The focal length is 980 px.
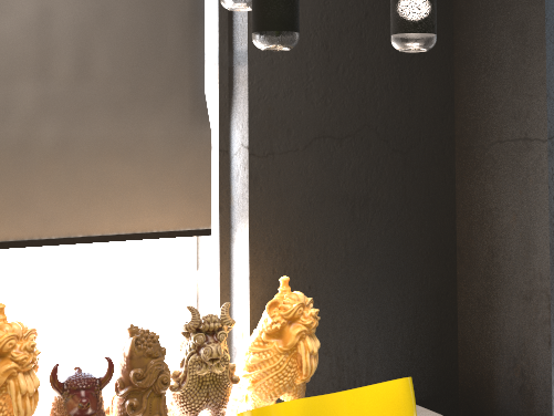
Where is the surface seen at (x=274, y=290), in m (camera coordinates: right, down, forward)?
(0.00, 0.36, 4.38)

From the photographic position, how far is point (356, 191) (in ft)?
14.9

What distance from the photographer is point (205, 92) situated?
176 inches

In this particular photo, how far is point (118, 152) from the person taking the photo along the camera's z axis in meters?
4.26

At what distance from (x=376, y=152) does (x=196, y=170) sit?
33.0 inches

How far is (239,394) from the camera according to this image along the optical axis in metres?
4.20

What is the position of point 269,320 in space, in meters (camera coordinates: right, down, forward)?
(-0.02, 0.43, 3.89)

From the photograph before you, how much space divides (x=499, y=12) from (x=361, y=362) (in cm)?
174

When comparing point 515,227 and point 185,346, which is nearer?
point 185,346

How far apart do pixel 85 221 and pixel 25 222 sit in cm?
24

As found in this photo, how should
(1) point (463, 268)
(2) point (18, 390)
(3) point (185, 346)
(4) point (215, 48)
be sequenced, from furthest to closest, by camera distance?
1. (1) point (463, 268)
2. (4) point (215, 48)
3. (3) point (185, 346)
4. (2) point (18, 390)

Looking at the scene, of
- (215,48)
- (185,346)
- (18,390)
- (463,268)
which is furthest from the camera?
(463,268)

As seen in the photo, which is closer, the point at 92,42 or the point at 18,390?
the point at 18,390

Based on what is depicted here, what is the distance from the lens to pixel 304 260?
14.5 feet

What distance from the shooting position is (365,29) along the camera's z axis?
4504 millimetres

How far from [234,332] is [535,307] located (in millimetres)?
1336

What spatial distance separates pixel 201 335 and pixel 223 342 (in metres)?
0.10

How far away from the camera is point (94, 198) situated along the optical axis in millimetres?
4233

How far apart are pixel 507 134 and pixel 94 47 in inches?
73.3

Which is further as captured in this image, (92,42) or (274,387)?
(92,42)

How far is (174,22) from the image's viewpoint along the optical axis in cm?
433

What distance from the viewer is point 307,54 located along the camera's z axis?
4382 millimetres

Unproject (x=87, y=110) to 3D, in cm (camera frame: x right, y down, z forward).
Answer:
(-79, -41, 420)
